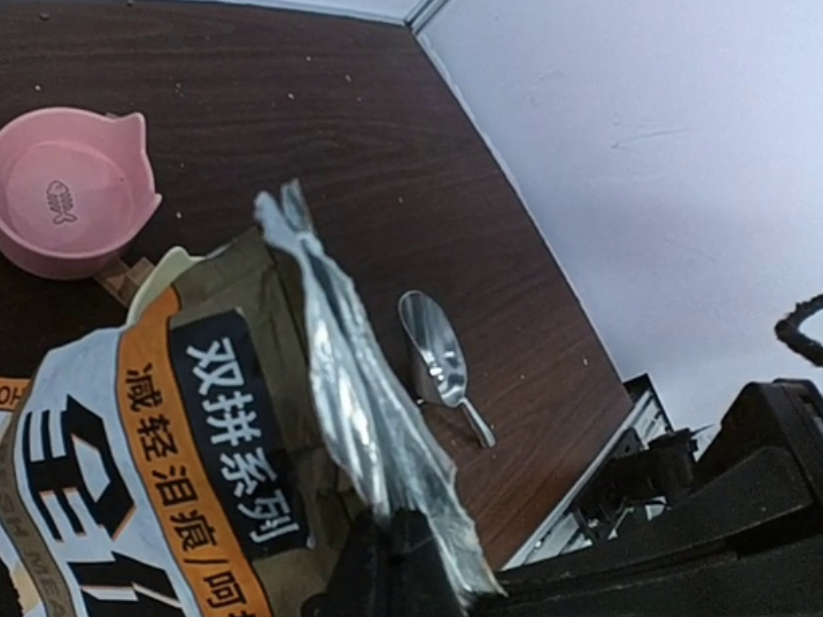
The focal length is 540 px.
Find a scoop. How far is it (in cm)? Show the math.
Location: (438, 360)
Edge pixels: (413, 383), (466, 363)
Apparent size = sqrt((466 - 413)^2 + (383 - 363)^2) = 57 px
Physical size ≈ 5.3 cm
Distance = focal length * physical size / apparent size = 540 * 5.3 / 57 = 50.2 cm
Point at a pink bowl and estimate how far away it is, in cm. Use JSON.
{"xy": [70, 197], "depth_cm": 35.4}
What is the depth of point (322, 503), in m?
0.10
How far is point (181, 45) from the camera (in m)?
0.53
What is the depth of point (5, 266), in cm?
32.2
